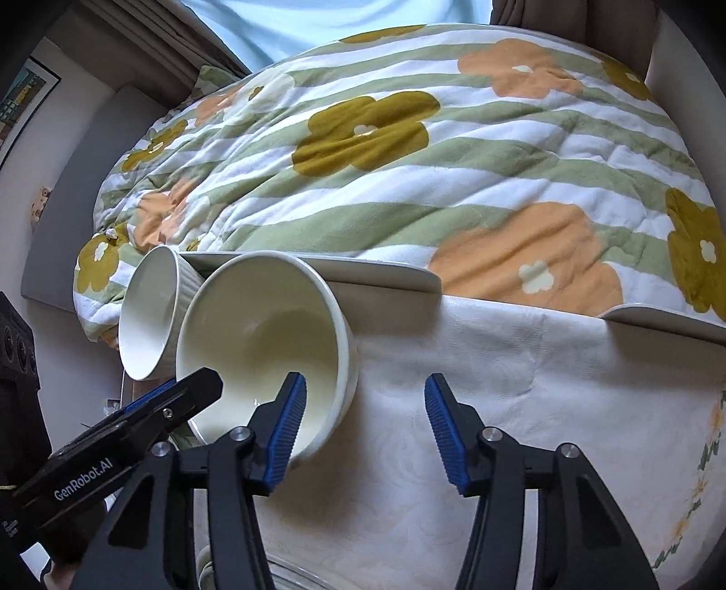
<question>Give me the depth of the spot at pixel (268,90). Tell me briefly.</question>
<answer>The depth is 20.9 in.</answer>
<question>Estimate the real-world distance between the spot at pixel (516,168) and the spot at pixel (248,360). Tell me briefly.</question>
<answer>approx 15.9 in</answer>
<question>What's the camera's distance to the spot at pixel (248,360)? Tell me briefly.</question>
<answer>Depth: 6.5 in.</answer>
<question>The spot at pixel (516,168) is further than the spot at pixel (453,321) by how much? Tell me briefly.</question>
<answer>The spot at pixel (516,168) is farther by 7.0 in.</answer>
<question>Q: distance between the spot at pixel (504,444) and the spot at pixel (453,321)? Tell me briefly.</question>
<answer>Around 3.2 in, point to point.</answer>
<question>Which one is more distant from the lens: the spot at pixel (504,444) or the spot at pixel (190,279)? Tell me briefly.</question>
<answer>The spot at pixel (190,279) is farther.</answer>
